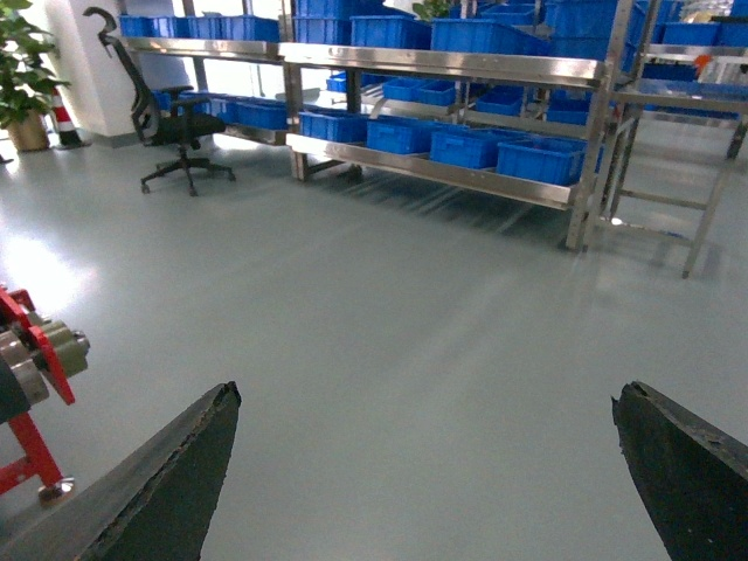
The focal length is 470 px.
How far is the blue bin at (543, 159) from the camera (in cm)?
230.0
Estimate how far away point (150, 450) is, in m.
0.08
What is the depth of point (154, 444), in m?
0.08
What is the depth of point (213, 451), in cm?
8.6
